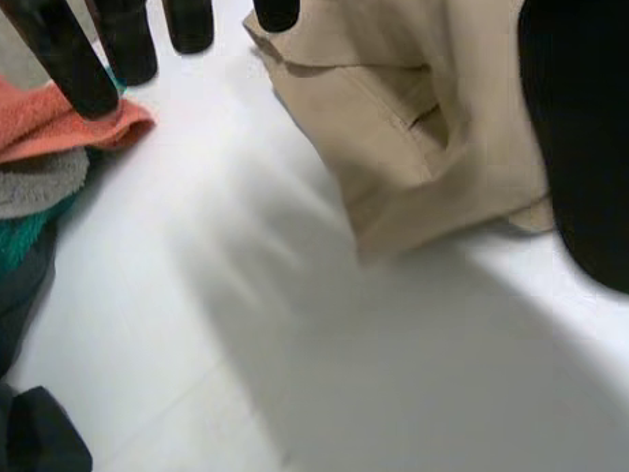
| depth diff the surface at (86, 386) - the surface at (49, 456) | 0.033 m. |
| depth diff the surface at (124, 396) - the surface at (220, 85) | -0.128 m. |
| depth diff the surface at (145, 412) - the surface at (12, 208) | -0.068 m. |
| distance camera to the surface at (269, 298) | 0.222 m. |
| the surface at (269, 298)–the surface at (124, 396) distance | 0.073 m. |
